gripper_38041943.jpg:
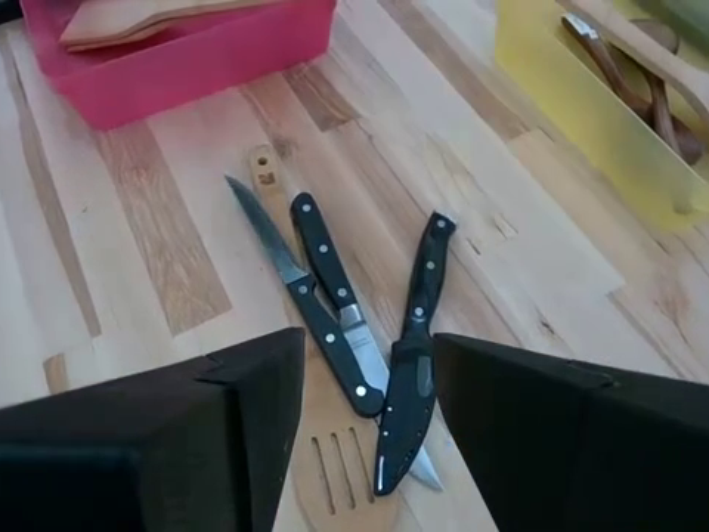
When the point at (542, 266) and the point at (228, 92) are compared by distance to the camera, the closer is the point at (542, 266).
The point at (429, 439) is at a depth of 31 centimeters.
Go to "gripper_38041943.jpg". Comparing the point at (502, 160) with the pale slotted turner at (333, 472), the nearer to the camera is the pale slotted turner at (333, 472).
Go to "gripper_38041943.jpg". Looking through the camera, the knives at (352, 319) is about 33 centimeters away.
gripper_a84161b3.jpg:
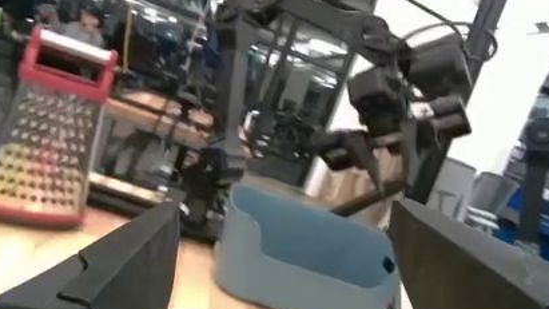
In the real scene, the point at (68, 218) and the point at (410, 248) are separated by 59 centimeters, point to point.
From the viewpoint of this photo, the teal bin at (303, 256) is 76 centimeters away.
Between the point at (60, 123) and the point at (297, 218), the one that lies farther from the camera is the point at (297, 218).
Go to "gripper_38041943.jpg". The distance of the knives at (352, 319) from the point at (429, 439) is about 9 centimeters.
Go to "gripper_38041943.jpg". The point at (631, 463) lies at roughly 5 centimeters from the camera.
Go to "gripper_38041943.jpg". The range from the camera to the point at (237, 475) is 6 centimeters.
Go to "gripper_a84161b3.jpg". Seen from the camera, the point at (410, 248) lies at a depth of 10 centimeters.
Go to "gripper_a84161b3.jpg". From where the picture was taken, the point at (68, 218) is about 59 centimeters away.
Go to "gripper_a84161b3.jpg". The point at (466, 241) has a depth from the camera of 8 centimeters.
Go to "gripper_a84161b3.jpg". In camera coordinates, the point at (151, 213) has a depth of 9 centimeters.
